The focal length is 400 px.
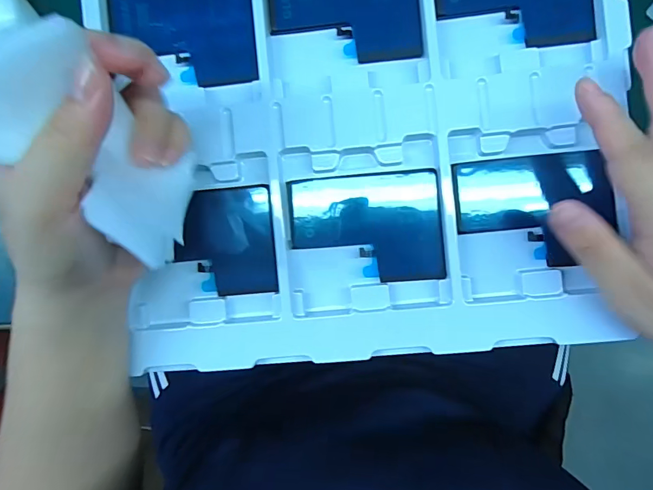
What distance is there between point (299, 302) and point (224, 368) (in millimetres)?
61

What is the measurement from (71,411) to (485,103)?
0.292 meters

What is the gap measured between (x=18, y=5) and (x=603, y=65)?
395 millimetres

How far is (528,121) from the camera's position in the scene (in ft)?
0.751

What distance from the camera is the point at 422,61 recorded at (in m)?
0.238

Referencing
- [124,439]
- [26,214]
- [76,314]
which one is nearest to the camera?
[26,214]

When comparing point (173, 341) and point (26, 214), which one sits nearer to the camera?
point (26, 214)

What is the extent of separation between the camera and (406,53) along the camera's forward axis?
0.787 feet

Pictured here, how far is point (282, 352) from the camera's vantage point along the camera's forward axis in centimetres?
24.3

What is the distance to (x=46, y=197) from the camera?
159 mm

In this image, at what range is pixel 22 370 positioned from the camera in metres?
0.216

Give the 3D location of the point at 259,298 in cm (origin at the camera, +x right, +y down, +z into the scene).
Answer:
(-4.1, 3.3, 25.2)

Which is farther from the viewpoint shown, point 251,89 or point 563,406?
point 563,406

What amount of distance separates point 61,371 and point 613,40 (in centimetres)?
35.6

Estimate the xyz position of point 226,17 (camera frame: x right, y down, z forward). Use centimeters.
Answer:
(-6.1, -13.8, 24.3)

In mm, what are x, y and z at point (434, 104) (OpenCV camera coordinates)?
(63, -82, 233)

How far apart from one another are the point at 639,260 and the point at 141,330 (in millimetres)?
278

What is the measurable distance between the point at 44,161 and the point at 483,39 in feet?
0.769

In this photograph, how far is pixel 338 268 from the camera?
0.812 ft

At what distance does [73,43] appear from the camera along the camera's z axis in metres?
0.145

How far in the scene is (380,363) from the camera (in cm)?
36.0

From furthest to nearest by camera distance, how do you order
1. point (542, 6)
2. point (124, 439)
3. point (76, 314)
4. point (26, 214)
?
point (124, 439) > point (542, 6) > point (76, 314) > point (26, 214)
